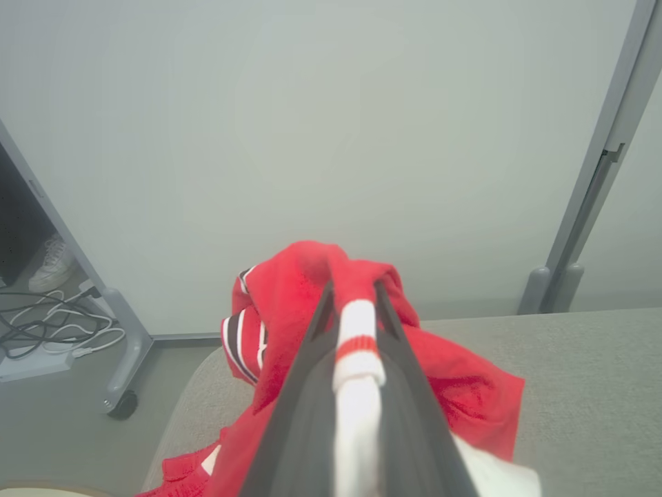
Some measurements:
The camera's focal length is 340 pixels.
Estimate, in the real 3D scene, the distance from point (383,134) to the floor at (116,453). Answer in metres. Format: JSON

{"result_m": 0.78}

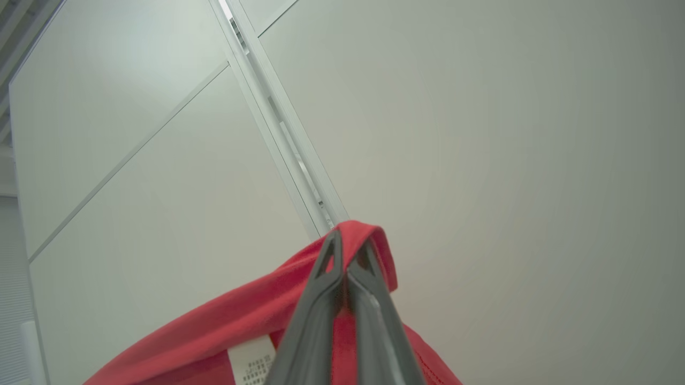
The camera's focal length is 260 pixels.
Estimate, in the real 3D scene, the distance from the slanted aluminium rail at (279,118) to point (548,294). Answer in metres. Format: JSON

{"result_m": 0.44}

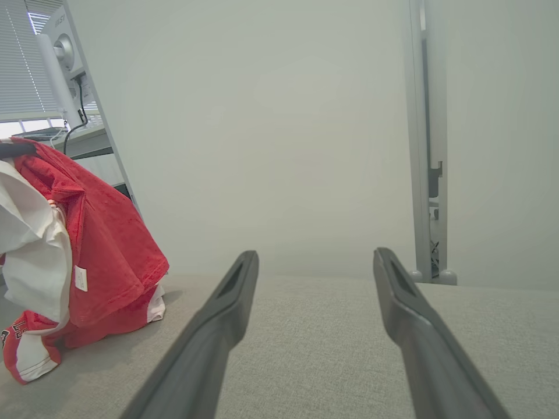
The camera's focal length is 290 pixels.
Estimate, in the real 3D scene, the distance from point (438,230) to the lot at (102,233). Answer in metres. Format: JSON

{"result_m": 0.61}

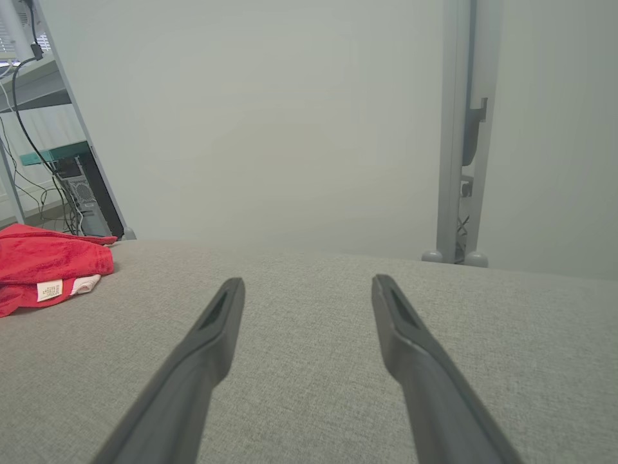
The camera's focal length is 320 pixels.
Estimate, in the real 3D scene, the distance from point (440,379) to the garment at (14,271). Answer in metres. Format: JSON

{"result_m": 0.46}

